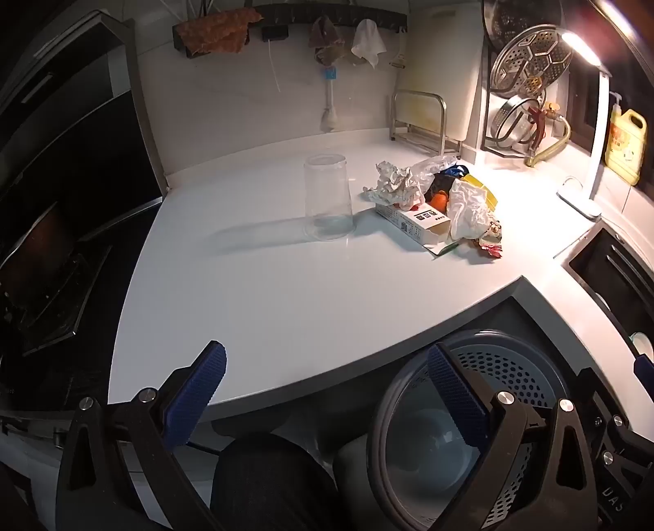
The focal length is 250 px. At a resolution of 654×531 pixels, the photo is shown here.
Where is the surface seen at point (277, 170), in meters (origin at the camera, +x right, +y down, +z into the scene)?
(-0.112, -0.234, 0.525)

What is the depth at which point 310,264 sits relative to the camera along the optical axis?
0.918ft

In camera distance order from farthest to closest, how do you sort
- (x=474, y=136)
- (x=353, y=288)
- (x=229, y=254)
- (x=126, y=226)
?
(x=474, y=136), (x=126, y=226), (x=229, y=254), (x=353, y=288)

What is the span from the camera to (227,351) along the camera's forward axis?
203 millimetres

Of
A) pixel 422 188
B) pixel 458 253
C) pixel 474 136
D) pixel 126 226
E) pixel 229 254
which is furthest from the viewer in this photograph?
pixel 474 136

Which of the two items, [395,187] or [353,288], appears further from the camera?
[395,187]

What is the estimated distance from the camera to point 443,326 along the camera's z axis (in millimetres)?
220

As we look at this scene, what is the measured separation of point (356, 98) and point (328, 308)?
2.074 feet

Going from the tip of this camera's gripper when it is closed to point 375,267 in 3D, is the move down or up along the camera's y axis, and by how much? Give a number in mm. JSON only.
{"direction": "up", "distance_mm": 41}

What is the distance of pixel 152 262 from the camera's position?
312mm

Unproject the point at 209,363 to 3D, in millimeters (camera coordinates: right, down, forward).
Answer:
(-48, 37, 90)

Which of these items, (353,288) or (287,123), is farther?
(287,123)

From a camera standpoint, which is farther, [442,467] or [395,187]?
[442,467]

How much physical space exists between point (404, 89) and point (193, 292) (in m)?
0.69

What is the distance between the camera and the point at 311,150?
0.63 metres

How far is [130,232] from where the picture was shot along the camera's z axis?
39.9 cm

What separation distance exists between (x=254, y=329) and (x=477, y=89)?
26.87 inches

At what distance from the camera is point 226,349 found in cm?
20.5

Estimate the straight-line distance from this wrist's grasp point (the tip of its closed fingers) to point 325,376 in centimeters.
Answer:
7.8

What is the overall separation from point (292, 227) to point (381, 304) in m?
0.17

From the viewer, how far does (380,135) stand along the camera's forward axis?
668 millimetres

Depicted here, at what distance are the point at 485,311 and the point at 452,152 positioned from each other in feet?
1.54

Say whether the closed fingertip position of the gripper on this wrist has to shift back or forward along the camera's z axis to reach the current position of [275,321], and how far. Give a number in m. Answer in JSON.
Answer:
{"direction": "forward", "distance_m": 0.095}

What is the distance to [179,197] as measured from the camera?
48.6cm

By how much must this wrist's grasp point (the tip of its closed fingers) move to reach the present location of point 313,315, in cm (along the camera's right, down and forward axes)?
(-1.2, 0.4, 9.7)

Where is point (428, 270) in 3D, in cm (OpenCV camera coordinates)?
(11.1, -0.3, 25.9)

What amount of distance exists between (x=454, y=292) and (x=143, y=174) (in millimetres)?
646
